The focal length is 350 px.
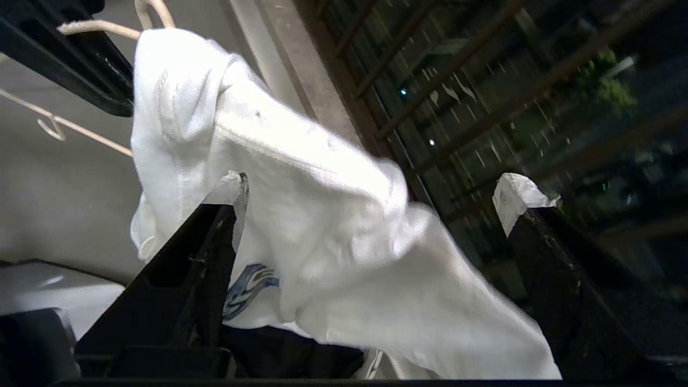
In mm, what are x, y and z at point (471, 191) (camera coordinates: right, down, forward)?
(256, -4, 716)

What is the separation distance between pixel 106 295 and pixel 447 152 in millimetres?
689

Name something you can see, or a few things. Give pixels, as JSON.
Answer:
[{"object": "garment", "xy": [322, 214]}]

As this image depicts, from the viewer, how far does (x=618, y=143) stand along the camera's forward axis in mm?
474

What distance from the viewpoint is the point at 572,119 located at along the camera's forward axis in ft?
1.68

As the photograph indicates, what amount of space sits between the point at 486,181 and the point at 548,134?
0.15 m

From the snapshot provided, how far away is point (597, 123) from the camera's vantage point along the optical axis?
0.49 meters

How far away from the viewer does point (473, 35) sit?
598mm

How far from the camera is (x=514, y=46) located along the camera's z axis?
0.55 m

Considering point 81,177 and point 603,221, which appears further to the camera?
point 81,177

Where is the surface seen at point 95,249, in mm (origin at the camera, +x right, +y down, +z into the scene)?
(-595, 134, 829)

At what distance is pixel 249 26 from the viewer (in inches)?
45.37

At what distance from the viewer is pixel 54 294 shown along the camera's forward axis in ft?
1.83

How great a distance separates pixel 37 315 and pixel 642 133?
2.977 feet

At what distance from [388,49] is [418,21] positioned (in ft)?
0.32

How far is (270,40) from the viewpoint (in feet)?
3.54

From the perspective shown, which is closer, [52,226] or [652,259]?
[652,259]

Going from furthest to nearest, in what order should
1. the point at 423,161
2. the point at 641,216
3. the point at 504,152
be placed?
the point at 423,161, the point at 504,152, the point at 641,216
